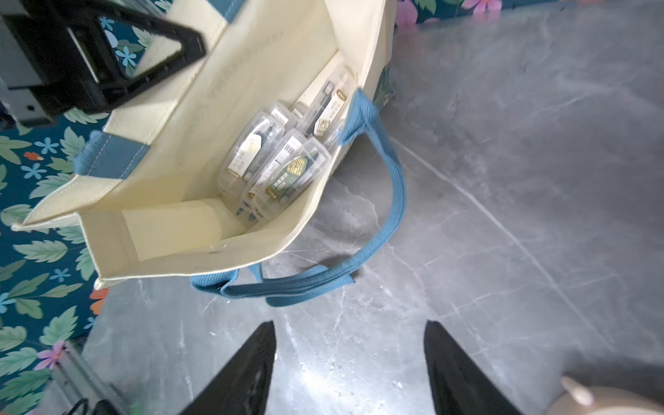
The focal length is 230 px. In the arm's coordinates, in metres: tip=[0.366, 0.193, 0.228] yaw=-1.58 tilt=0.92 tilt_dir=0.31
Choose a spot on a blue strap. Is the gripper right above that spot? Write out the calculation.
Blue strap: at (109, 157)
Going straight down, the gripper lands at: (409, 317)
Gap right in the image ≈ -0.197 m
Gap up in the image ≈ 0.112 m
Image right, in the arm's axes = (cos(yaw), sin(yaw)) = (cos(-1.58), sin(-1.58)) = (-0.009, -1.000)
Image up, in the arm's axes = (-sin(yaw), cos(yaw)) = (1.000, -0.009)
Move = gap right × image right + gap up × image up = -0.197 × (-0.009, -1.000) + 0.112 × (1.000, -0.009) = (0.114, 0.196) m
Goal = tip + move = (0.366, 0.193) + (0.114, 0.196) = (0.480, 0.389) m
Distance to move = √(0.114² + 0.196²) = 0.227 m
Lined up (within 0.02 m)? 0.227 ≥ 0.02, so no
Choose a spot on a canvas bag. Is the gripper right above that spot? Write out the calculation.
Canvas bag: at (146, 206)
Going straight down, the gripper lands at: (409, 317)
Gap right in the image ≈ -0.253 m
Gap up in the image ≈ 0.104 m
Image right, in the arm's axes = (cos(yaw), sin(yaw)) = (cos(-1.58), sin(-1.58)) = (-0.009, -1.000)
Image up, in the arm's axes = (-sin(yaw), cos(yaw)) = (1.000, -0.009)
Move = gap right × image right + gap up × image up = -0.253 × (-0.009, -1.000) + 0.104 × (1.000, -0.009) = (0.106, 0.252) m
Goal = tip + move = (0.366, 0.193) + (0.106, 0.252) = (0.472, 0.445) m
Distance to move = √(0.106² + 0.252²) = 0.273 m
Lined up (within 0.02 m)? 0.273 ≥ 0.02, so no
